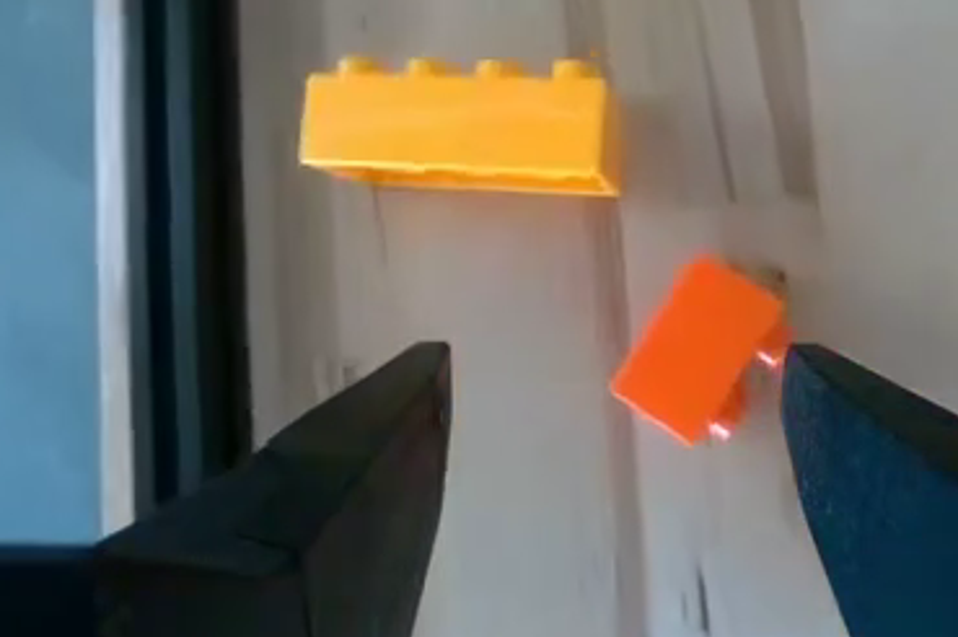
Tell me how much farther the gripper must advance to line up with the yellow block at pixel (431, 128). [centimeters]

7.2 centimeters.

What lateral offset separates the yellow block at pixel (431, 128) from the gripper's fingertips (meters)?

0.036 meters to the left.

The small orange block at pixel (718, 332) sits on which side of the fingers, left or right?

Right.

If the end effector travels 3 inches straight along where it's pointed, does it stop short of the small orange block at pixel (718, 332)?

Nope.

